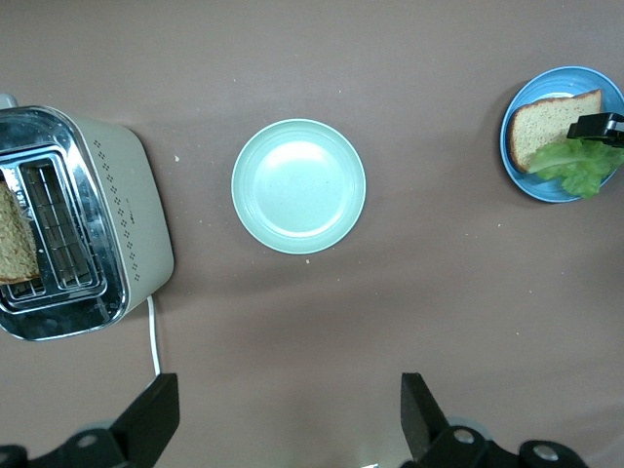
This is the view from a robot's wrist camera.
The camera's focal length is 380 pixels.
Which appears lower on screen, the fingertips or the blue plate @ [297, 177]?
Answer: the fingertips
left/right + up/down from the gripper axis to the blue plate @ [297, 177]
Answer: left: 1.7 cm; up: 11.7 cm
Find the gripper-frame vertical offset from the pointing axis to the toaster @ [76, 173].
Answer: up: 11.0 cm
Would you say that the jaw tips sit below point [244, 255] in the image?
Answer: yes
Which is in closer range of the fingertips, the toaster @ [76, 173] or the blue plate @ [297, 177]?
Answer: toaster
